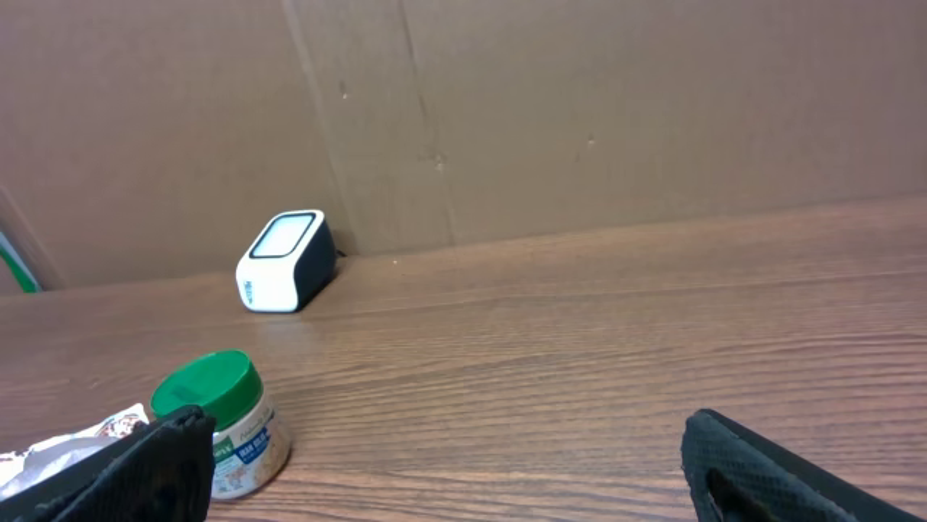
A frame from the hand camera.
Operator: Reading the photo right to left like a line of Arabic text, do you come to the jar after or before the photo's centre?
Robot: after
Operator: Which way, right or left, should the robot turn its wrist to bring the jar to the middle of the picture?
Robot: left
